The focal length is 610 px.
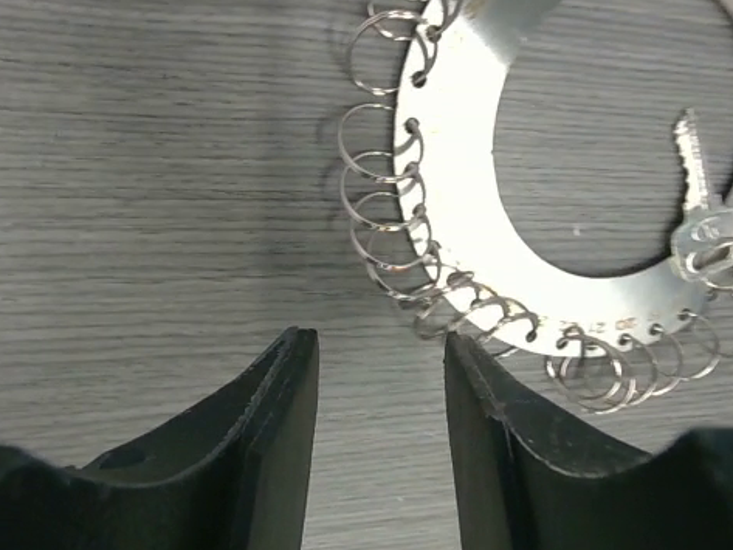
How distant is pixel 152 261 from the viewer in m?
0.154

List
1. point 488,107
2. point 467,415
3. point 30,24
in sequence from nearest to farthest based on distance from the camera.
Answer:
point 467,415
point 30,24
point 488,107

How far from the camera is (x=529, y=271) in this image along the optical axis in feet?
0.584

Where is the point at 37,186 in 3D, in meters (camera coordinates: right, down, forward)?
(-0.076, -0.020, 0.143)

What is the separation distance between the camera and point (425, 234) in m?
0.168

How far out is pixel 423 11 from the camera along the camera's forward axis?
0.148m

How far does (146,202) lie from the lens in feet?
0.490

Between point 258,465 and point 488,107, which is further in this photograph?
point 488,107

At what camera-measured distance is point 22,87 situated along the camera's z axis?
0.445 ft

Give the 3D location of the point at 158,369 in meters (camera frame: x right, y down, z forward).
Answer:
(-0.055, 0.025, 0.164)

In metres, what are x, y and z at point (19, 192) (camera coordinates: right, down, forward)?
(-0.080, -0.019, 0.143)

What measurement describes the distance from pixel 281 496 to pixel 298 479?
0.018 m

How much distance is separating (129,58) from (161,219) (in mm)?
38

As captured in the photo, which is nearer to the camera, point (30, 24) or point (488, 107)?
point (30, 24)

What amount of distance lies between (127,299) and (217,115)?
52mm

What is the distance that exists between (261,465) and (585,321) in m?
0.132

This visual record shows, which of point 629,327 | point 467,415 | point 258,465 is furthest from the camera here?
point 629,327

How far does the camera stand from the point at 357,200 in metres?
0.161

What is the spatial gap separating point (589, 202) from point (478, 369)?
0.087 meters

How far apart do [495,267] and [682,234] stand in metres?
0.064

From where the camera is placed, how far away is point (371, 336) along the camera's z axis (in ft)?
0.574

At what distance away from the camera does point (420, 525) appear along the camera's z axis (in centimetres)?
20.3

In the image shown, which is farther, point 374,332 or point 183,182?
point 374,332
